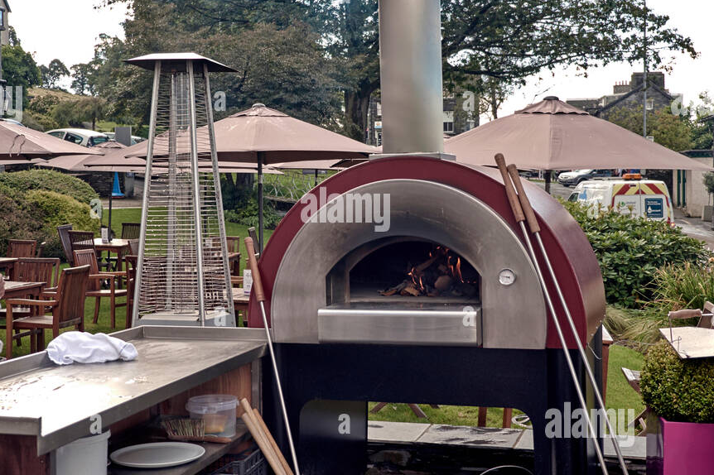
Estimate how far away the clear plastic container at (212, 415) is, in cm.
428.1
